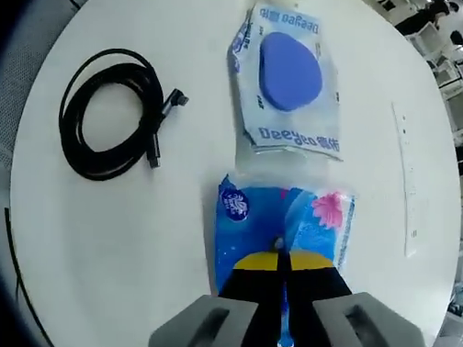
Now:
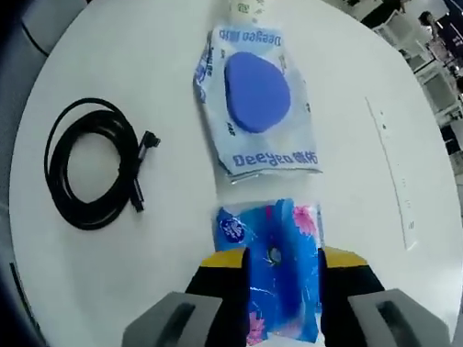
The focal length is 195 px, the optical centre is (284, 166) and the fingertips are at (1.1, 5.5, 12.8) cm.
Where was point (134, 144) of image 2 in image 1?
[159, 101]
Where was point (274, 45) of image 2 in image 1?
[311, 32]
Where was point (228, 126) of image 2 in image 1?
[257, 98]
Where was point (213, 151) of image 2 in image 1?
[239, 120]
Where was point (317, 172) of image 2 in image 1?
[337, 159]
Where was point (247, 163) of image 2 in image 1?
[272, 137]
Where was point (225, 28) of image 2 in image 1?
[266, 7]
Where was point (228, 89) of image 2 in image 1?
[262, 64]
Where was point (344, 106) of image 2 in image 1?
[370, 104]
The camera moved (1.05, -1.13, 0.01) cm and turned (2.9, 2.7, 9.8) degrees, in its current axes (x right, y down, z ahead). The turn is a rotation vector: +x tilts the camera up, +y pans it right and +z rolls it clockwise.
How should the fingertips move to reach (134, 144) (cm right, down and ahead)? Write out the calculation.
Match in image 1: (159, 101)
Lens distortion: too large to triangulate
Depth ~ 12.8 cm
Right of the camera ~ -12.6 cm
Down from the camera ~ -1.8 cm
Offset = (right, down, depth) - fingertips = (-12.6, -1.8, 12.8) - (1.1, 5.5, 12.8) = (-13.7, -7.3, 0.0) cm
Between the fingers? no
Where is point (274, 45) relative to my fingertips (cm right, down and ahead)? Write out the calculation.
Match in image 1: (311, 32)
Lens distortion: too large to triangulate
Depth ~ 24.1 cm
Right of the camera ~ -1.4 cm
Down from the camera ~ -17.4 cm
Offset = (right, down, depth) - fingertips = (-1.4, -17.4, 24.1) - (1.1, 5.5, 12.8) = (-2.5, -22.9, 11.3) cm
Between the fingers? no
